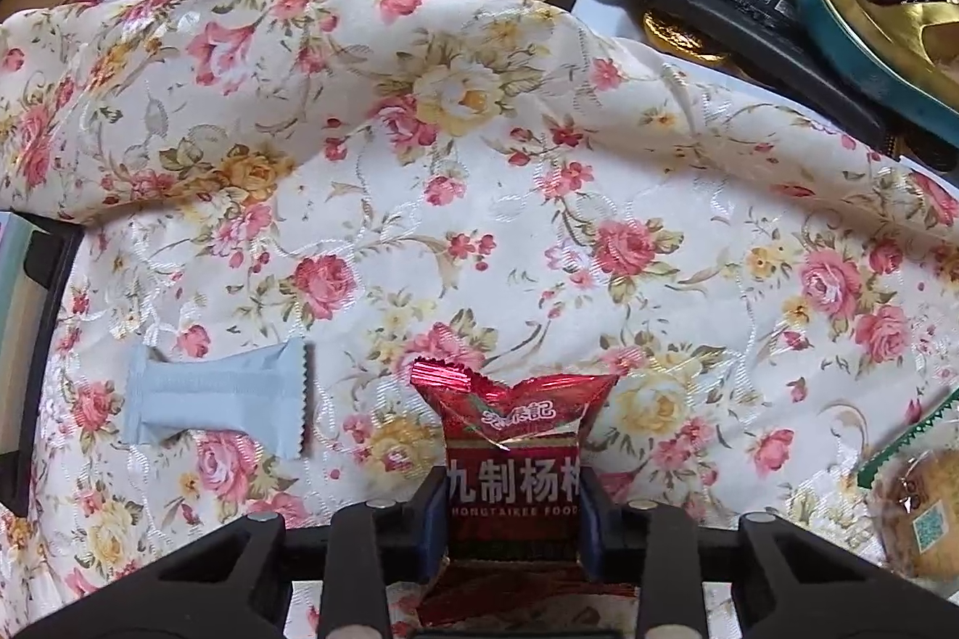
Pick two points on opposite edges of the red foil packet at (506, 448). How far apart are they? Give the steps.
True size ≈ 4.6 cm
Endpoints: (497, 560), (512, 387)
Size in the image = sqrt((512 - 497)^2 + (560 - 387)^2) = 174 px
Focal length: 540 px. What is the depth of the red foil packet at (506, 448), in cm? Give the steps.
Distance = focal length * true size / size in the image = 540 * 4.6 / 174 = 14.3 cm
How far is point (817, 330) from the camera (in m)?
0.175
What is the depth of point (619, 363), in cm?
17.6
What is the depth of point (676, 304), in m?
0.179
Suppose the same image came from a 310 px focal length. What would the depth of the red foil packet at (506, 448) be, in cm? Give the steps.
Distance = focal length * true size / size in the image = 310 * 4.6 / 174 = 8.2 cm
